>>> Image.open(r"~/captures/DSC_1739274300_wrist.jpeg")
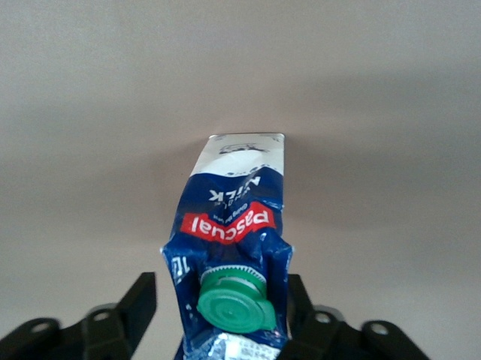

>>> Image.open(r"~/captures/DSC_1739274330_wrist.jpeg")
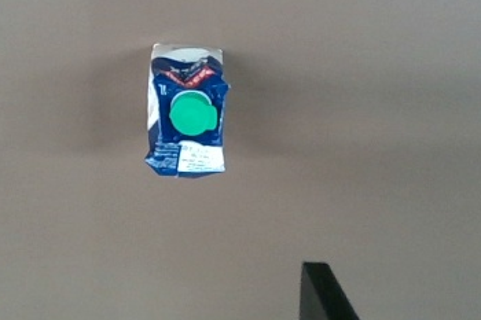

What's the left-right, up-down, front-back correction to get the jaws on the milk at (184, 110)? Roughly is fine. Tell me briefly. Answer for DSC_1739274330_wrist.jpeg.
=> Approximately 1 inch to the right, 0 inches up and 9 inches forward.
